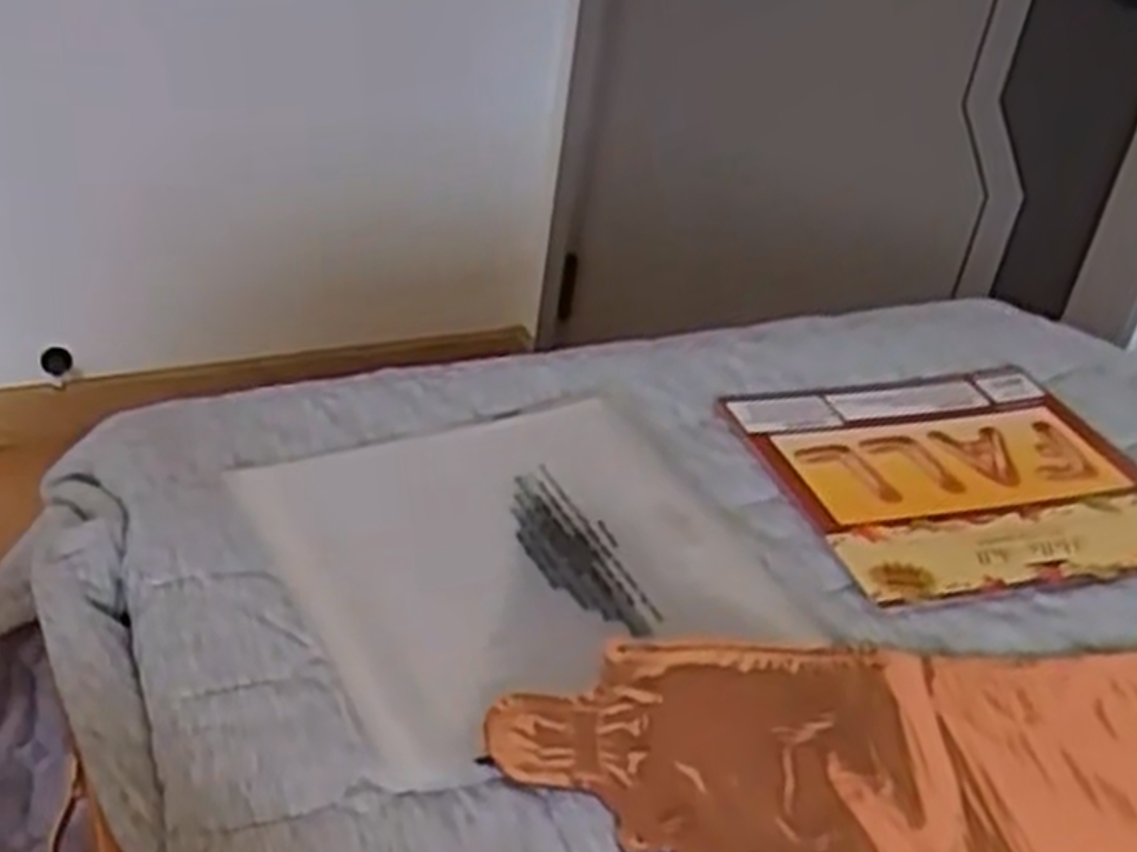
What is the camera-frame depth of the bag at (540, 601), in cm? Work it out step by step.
Edges: (227, 476), (826, 640)
True size across the view ≈ 27.9 cm
Size in pixels = √((826 - 227)² + (640 - 476)²) = 621 px
Focal length ≈ 1270 px
Distance = focal length × true size / size in pixels = 1270 × 27.9 / 621 = 57.1 cm
